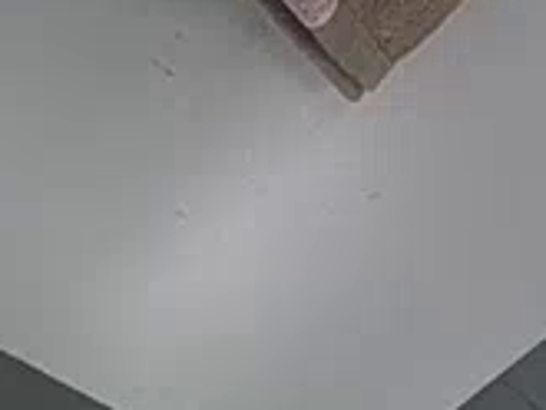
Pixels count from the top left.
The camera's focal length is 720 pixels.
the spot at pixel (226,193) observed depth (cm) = 29.1
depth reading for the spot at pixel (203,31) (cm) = 25.1
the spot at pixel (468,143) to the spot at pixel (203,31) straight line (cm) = 12.9
